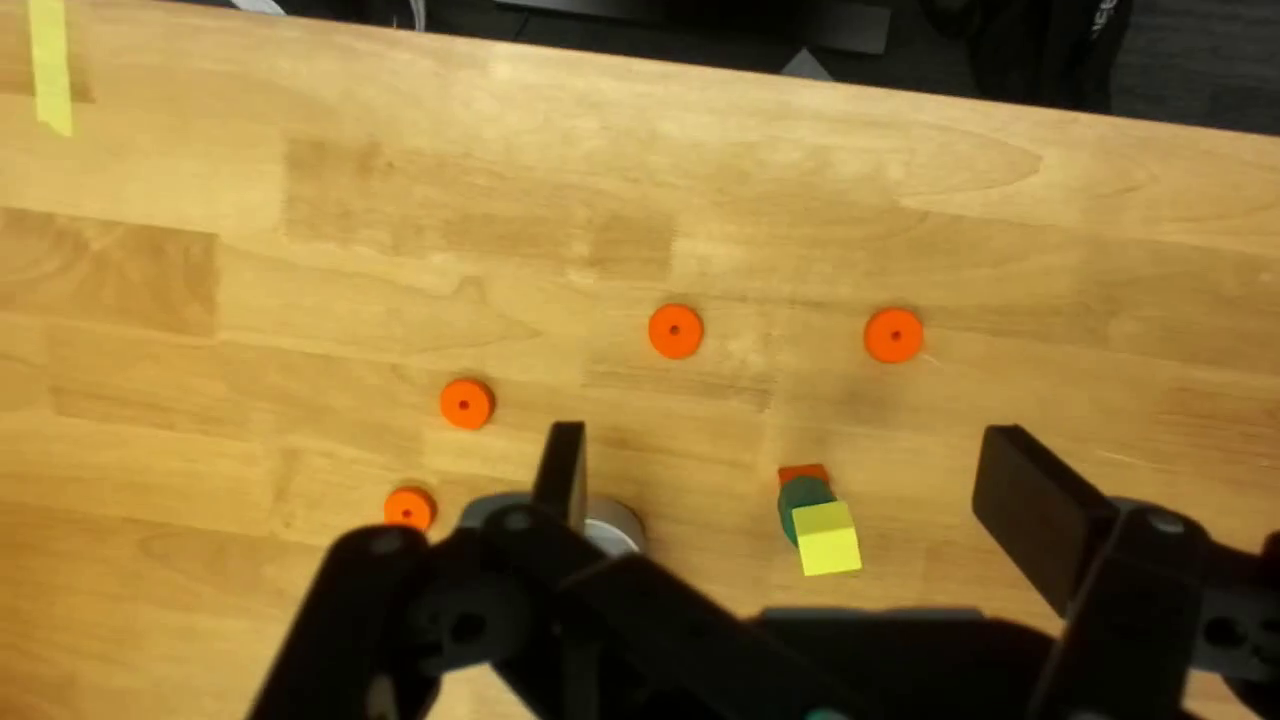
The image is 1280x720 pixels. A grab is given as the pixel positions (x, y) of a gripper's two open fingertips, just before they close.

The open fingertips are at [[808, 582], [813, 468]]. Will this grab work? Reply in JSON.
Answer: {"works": true}

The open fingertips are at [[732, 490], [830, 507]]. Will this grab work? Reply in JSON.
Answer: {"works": false, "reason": "finger_hits_object"}

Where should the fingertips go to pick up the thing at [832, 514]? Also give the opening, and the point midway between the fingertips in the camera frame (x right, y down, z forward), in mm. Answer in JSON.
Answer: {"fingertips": [[770, 529], [863, 517]], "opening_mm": 58, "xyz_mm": [110, 101, 465]}

